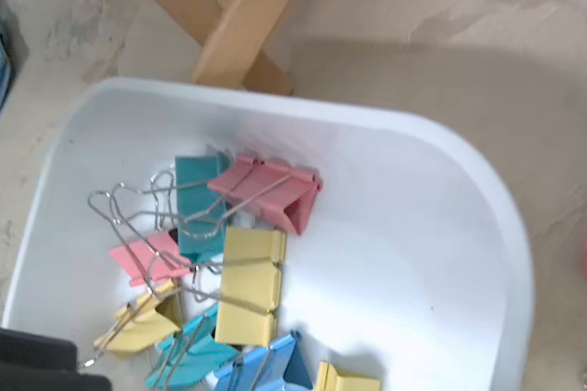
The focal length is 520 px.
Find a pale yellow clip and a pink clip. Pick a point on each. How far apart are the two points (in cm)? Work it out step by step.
Pale yellow clip: at (154, 316), depth: about 27.1 cm
Pink clip: at (276, 189), depth: about 24.0 cm
Difference in the image plane: about 9.0 cm
Depth difference = 27.1 - 24.0 = 3.1 cm
Total distance = sqrt(difference in the image plane^2 + depth difference^2) = sqrt(9.0^2 + 3.1^2) = 9.5 cm
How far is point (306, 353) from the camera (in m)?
0.236
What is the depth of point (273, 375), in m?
0.227
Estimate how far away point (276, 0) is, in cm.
21.6
